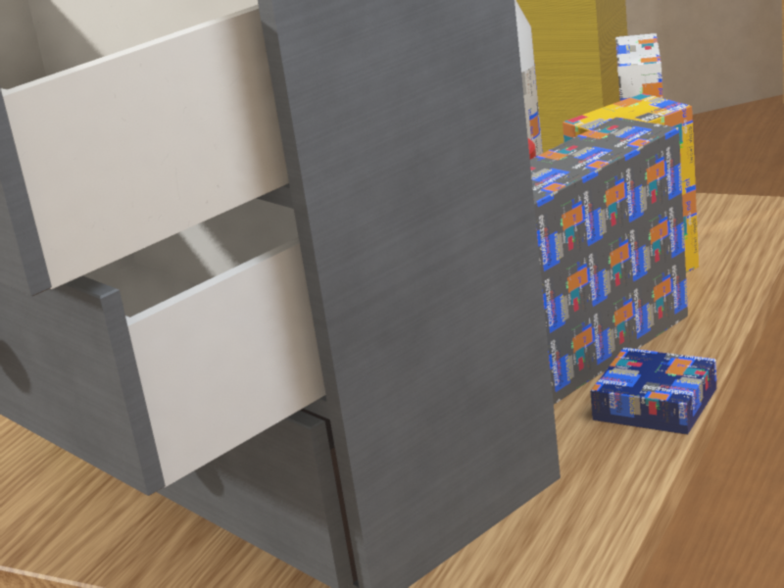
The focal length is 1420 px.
Query: How far away does the point at (677, 364) sit from the point where this was shot? Use a full sentence.
Result: The distance from the camera to the point at (677, 364) comes out to 42.9 inches.
Query: How far is the point at (724, 422) beyond the point at (519, 559) as seen from the camera? Use a full sentence.
Result: The front-to-back separation from the point at (519, 559) back to the point at (724, 422) is 64.8 inches.
Query: i need the depth for the box near (654, 390)
Use a full sentence.
Result: The box near (654, 390) appears at a camera distance of 41.7 inches.
Query: Check which of the point at (759, 451) and the point at (6, 121) is farther from the camera. Use a full sentence.
Result: Between the point at (759, 451) and the point at (6, 121), the more distant from the lens is the point at (759, 451).
Query: What's the depth of the point at (431, 336) in this frame? Use a full sentence.
Result: From where the picture was taken, the point at (431, 336) is about 34.9 inches away.
Query: What's the depth of the point at (445, 536) in this frame? Use a full sentence.
Result: From the lens, the point at (445, 536) is about 37.1 inches away.
Query: how far is the box near (654, 390) from the point at (519, 559) in real life
Use a full sentence.
Result: Taking depth into account, the point at (519, 559) and the box near (654, 390) are 7.6 inches apart.
